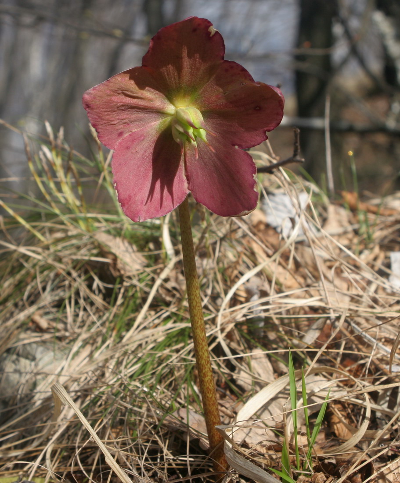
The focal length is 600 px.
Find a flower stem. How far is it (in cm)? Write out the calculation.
Position in the image: (201, 341)
Edge pixels: (184, 200), (219, 471)
Size in the image = √((219 − 184)² + (471 − 200)²) = 273 px
Physical size ≈ 9.0 cm
Distance = focal length × physical size / size in the image = 600 × 9.0 / 273 = 19.8 cm
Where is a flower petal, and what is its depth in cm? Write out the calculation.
Position in the image: (148, 173)
Edge pixels: (147, 126), (149, 218)
Size in the image = √((149 − 147)² + (218 − 126)²) = 92 px
Physical size ≈ 2.9 cm
Distance = focal length × physical size / size in the image = 600 × 2.9 / 92 = 18.9 cm
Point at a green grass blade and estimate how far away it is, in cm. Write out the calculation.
Position in the image: (293, 405)
Edge pixels: (290, 350), (298, 470)
Size in the image = √((298 − 290)² + (470 − 350)²) = 120 px
Physical size ≈ 4.1 cm
Distance = focal length × physical size / size in the image = 600 × 4.1 / 120 = 20.5 cm
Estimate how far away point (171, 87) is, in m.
0.18
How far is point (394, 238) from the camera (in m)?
0.33
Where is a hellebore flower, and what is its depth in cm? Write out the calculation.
Position in the image: (183, 124)
Edge pixels: (171, 209), (193, 17)
Size in the image = √((193 − 171)² + (209 − 17)²) = 193 px
Physical size ≈ 6.0 cm
Distance = focal length × physical size / size in the image = 600 × 6.0 / 193 = 18.7 cm
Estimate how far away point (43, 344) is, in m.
0.29
